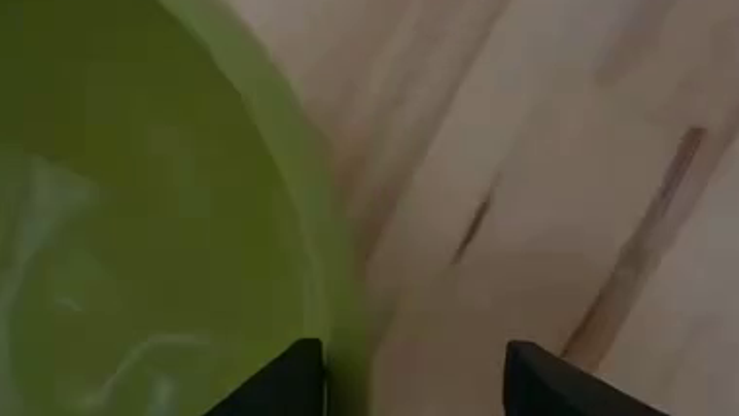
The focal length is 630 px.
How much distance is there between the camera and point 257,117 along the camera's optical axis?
0.410 ft

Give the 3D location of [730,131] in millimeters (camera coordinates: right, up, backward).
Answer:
(93, 20, -164)

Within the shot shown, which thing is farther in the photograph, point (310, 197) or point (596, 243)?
point (596, 243)

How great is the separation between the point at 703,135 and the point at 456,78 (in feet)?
0.221

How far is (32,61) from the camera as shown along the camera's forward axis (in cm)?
15.2

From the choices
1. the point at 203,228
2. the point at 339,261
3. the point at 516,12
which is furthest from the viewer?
the point at 516,12

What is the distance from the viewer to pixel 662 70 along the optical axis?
6.71 inches

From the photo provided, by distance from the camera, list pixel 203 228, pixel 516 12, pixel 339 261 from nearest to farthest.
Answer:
pixel 339 261
pixel 203 228
pixel 516 12

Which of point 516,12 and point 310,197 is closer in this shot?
point 310,197

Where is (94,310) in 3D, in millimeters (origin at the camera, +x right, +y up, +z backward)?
(-71, -27, -161)

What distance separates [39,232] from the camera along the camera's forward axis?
162 millimetres

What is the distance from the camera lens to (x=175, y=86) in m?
0.148

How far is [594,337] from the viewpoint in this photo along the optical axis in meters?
0.165

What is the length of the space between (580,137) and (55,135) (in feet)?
0.449

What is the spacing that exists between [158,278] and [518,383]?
10.2cm

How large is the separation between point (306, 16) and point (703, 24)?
4.37 inches

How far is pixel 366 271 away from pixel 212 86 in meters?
0.068

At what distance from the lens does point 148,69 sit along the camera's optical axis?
0.486ft

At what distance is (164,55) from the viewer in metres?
0.145

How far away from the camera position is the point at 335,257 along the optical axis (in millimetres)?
118

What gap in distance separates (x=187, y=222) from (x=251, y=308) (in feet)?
0.089

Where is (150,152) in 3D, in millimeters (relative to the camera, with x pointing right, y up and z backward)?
(-54, 13, -157)

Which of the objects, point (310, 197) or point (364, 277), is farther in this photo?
point (364, 277)
